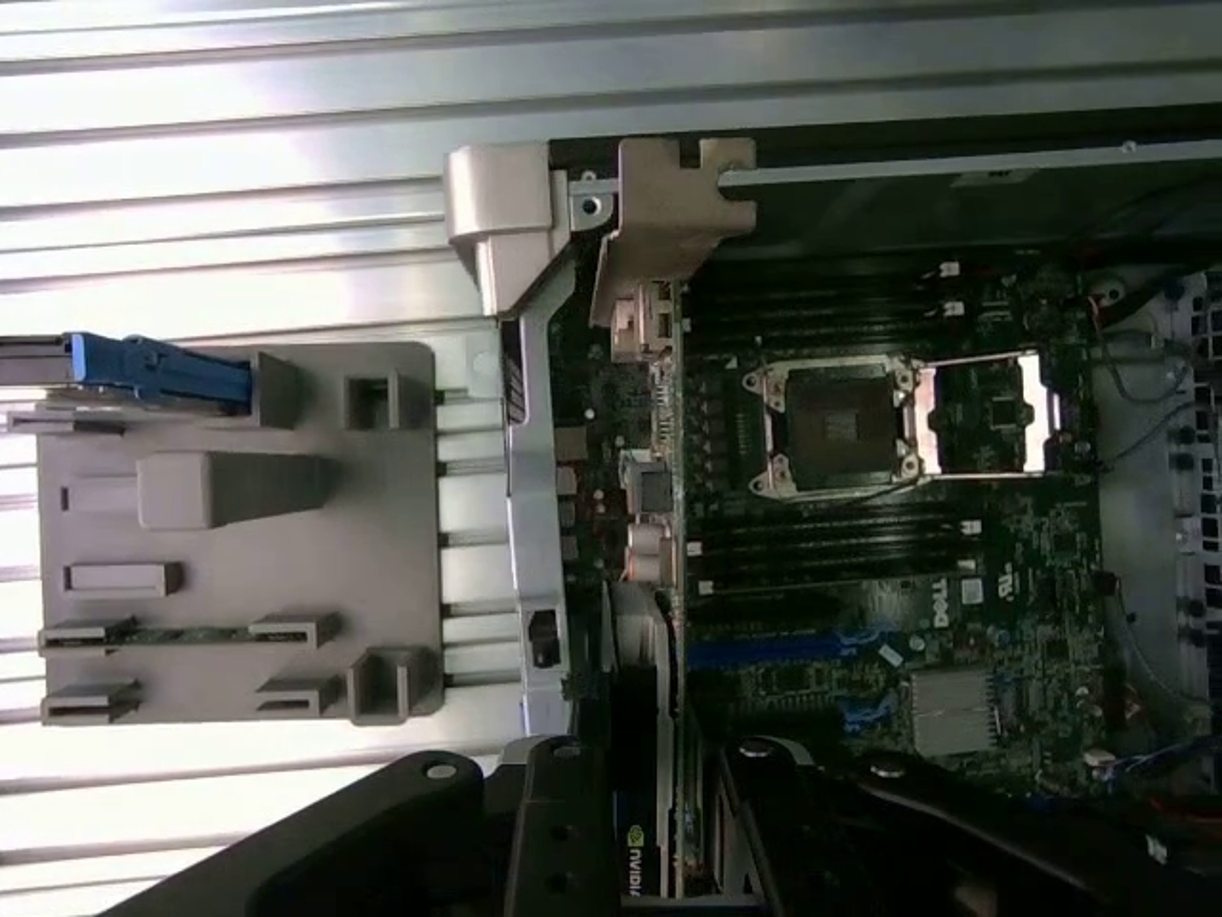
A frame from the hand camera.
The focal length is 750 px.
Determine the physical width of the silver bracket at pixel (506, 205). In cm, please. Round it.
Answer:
That'd be about 4 cm.
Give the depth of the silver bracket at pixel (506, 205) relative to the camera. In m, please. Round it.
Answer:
Estimated at 0.25 m.
